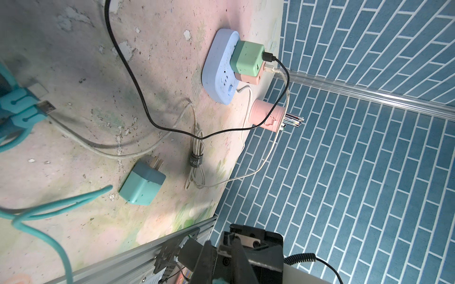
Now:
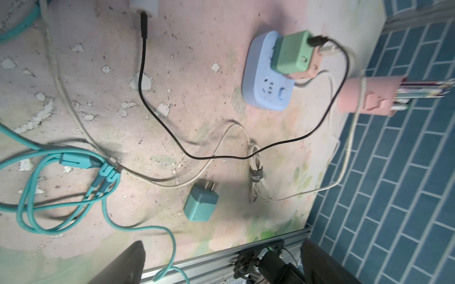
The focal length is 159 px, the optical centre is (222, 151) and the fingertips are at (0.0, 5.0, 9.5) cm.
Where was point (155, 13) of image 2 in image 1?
out of view
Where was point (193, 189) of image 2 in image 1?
[136, 166]
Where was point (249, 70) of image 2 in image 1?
[213, 56]
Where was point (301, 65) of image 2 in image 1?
[255, 71]
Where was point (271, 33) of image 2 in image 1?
[236, 32]
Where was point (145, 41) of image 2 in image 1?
out of view
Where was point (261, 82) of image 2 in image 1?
[221, 72]
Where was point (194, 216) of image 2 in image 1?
[138, 198]
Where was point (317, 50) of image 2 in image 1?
[263, 65]
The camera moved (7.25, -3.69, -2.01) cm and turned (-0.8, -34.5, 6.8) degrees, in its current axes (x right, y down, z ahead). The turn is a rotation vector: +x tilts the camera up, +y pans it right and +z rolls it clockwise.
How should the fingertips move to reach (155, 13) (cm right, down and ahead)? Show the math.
Match in image 1: out of view, so can't triangulate
Estimated depth ≈ 15.7 cm
Right of the camera ≈ -6.6 cm
Down from the camera ≈ -12.8 cm
Offset = (right, down, depth) − fingertips = (-6.6, -12.8, 15.7) − (0.0, 5.0, 9.5) = (-6.6, -17.8, 6.2) cm
Between the fingers? no
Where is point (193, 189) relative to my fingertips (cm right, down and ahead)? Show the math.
Match in image 1: (136, 166)
Lens distortion: small
Corrected for the turn = (136, 166) rotated by (0.8, 34.5, -6.8) degrees = (241, 166)
Parallax in x = 241 − 193 = 48 px
Pixels from centre = 241 − 222 = 19 px
Depth = (focal length × move right − pixels from centre × move ahead) ÷ parallax = (159 × 7.25 − 19 × (-2.01)) ÷ 48 = (1152.75 − (-38.19)) ÷ 48 = 1190.94 ÷ 48 = 24.8 cm
Right of the camera ≈ -4.5 cm
Down from the camera ≈ 5.5 cm
Offset = (right, down, depth) − fingertips = (-4.5, 5.5, 24.8) − (0.0, 5.0, 9.5) = (-4.5, 0.5, 15.3) cm
Between the fingers? no
